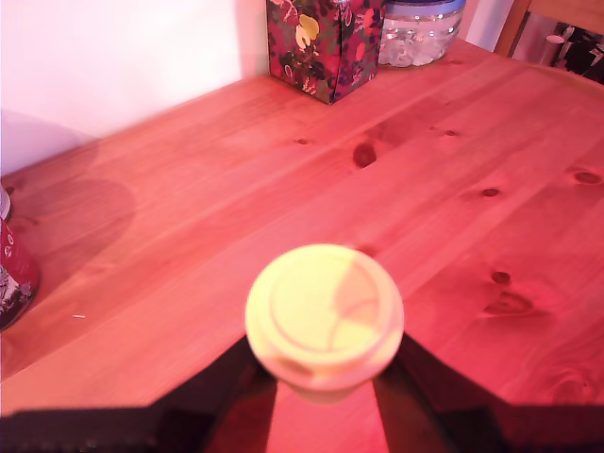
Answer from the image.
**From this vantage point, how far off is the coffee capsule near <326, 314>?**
8.9 cm.

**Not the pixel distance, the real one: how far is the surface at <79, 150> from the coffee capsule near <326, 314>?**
50.6 cm.

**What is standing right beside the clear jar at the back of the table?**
A box with a floral pattern

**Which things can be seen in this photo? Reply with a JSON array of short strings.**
["wooden table", "floral box", "clear jar with a blue lid", "pale round object", "dark gripper fingers", "red can", "white wall"]

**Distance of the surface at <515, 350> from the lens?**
32.5 cm.

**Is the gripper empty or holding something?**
The gripper is holding a pale, round object between its dark fingers.

